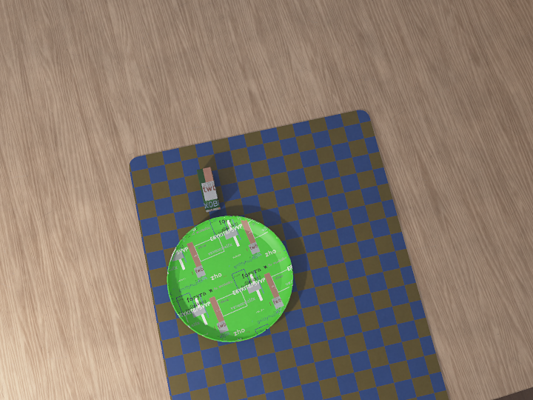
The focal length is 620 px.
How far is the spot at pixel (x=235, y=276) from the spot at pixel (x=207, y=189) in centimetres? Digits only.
14.3
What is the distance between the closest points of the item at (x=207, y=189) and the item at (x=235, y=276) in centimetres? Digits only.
1.6
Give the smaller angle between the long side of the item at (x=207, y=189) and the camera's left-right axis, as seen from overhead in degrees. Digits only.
77
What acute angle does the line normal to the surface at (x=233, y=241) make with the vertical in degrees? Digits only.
0
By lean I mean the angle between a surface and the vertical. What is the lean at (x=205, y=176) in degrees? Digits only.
90
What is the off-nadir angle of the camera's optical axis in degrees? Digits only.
14
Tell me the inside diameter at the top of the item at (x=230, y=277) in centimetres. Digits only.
19.1
